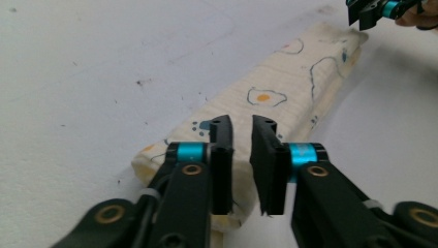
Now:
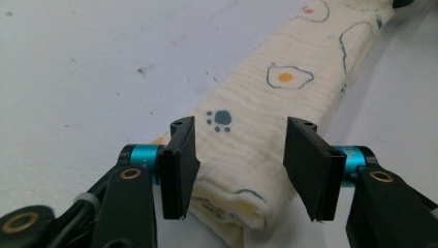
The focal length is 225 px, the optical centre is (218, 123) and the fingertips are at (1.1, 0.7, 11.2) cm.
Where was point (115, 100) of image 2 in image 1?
[112, 107]
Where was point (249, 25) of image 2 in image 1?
[241, 55]
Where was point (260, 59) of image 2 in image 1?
[242, 84]
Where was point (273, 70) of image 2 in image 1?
[253, 92]
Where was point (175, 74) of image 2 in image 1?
[170, 90]
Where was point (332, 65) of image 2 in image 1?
[302, 92]
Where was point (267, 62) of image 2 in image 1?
[248, 86]
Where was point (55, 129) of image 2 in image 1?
[51, 127]
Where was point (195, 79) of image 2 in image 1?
[189, 97]
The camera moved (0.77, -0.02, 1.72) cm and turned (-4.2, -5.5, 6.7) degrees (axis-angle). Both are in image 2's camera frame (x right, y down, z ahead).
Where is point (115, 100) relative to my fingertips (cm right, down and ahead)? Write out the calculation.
Match in image 1: (112, 107)
Lens distortion: small
With the camera's turn undone = (112, 107) rotated by (4.2, 5.5, -6.7) degrees = (135, 102)
Parallax in x = 135 − 115 = 20 px
Pixels from centre = 135 − 218 = -83 px
Depth = (focal length × move right − pixels from centre × move ahead) ÷ parallax = (225 × 0.77 − (-83) × 1.72) ÷ 20 = (173.25 − (-142.76)) ÷ 20 = 316.01 ÷ 20 = 15.8 cm
Right of the camera = (x − centre x) × depth ÷ focal length = (115 − 218) × 15.8 ÷ 225 = -7.2 cm
Down from the camera = (y − centre y) × depth ÷ focal length = (100 − 123) × 15.8 ÷ 225 = -1.6 cm
Offset = (right, down, depth) − fingertips = (-7.2, -1.6, 15.8) − (1.1, 0.7, 11.2) = (-8.3, -2.3, 4.6) cm
Would the fingertips close on that exact spot? no
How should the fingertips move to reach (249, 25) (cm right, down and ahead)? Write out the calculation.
Match in image 1: (241, 55)
Lens distortion: small
With the camera's turn undone = (241, 55) rotated by (4.2, 5.5, -6.7) degrees = (255, 32)
Parallax in y = 32 − 25 = 7 px, too small to triangulate
Estimated depth ≈ 22.1 cm
Right of the camera = (x − centre x) × depth ÷ focal length = (249 − 218) × 22.1 ÷ 225 = 3.0 cm
Down from the camera = (y − centre y) × depth ÷ focal length = (25 − 123) × 22.1 ÷ 225 = -9.6 cm
Offset = (right, down, depth) − fingertips = (3.0, -9.6, 22.1) − (1.1, 0.7, 11.2) = (1.9, -10.3, 10.9) cm
Would the fingertips close on that exact spot? no
